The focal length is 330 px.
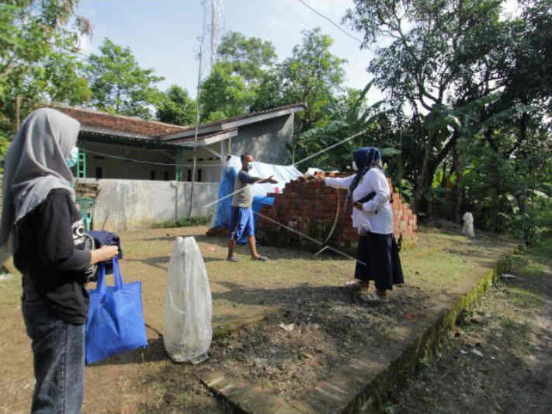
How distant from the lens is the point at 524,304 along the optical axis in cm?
453

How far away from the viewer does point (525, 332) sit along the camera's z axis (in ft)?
11.8

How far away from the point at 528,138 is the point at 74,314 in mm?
15140

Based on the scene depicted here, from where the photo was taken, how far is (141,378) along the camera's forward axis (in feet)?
6.77

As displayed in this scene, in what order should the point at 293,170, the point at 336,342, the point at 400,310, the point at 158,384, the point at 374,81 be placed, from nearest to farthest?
the point at 158,384, the point at 336,342, the point at 400,310, the point at 293,170, the point at 374,81

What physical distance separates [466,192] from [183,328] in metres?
11.6

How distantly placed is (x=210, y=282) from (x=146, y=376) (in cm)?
203

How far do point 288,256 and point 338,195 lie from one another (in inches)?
53.7

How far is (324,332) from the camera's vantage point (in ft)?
9.18

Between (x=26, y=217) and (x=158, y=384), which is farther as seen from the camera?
(x=158, y=384)

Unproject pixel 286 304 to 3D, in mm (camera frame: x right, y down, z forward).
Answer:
(113, 988, 3383)

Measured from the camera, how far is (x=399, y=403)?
233 cm

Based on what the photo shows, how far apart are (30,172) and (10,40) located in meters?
5.71

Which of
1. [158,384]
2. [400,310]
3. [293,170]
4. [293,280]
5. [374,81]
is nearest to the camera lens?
[158,384]

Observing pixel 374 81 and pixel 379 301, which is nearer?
pixel 379 301

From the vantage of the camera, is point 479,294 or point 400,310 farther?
point 479,294

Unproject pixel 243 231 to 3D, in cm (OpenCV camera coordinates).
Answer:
(-51, 39, 535)

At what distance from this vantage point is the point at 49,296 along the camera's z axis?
135 centimetres

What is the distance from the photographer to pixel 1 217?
1344mm

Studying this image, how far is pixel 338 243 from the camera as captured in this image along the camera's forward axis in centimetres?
573

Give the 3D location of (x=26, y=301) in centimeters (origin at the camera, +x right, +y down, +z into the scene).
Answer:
(-101, 38, 138)

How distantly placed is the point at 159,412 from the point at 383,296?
2.51 m

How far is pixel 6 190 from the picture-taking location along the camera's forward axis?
1335mm
